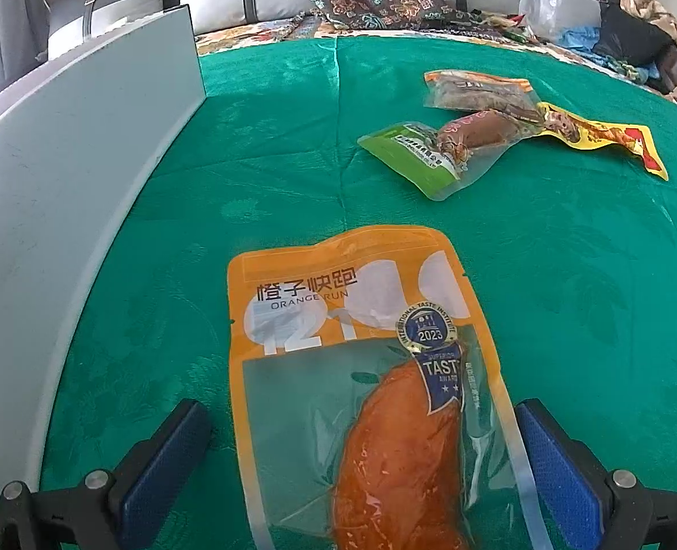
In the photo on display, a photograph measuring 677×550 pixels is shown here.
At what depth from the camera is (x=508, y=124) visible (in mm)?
186

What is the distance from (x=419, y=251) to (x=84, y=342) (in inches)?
6.00

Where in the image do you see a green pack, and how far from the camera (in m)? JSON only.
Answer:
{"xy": [420, 156], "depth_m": 0.172}

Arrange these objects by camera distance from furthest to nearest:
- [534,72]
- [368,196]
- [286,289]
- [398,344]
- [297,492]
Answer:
[534,72] → [368,196] → [286,289] → [398,344] → [297,492]

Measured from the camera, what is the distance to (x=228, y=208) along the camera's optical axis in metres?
0.173

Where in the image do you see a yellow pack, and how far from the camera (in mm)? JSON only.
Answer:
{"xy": [604, 138], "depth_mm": 206}

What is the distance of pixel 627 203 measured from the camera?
6.75 inches

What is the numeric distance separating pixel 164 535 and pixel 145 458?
38mm

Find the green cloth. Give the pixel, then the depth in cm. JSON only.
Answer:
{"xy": [612, 262], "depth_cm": 14.0}

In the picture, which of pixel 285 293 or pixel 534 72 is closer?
pixel 285 293

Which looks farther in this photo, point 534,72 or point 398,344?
point 534,72

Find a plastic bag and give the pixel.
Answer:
(543, 3)

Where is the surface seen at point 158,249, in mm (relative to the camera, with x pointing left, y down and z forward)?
(89, -14, 158)

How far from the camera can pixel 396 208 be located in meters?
0.166

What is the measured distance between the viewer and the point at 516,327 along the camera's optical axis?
0.121 meters

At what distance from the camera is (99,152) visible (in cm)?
14.8

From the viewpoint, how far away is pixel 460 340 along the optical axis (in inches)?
4.46

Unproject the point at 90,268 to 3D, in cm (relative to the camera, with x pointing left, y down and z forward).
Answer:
(12.5, -0.6, 14.6)

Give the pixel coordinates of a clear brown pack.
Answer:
(474, 90)

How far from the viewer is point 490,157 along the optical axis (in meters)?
0.178

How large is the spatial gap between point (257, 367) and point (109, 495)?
6.7cm

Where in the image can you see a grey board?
[26, 228]

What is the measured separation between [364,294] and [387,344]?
0.022m
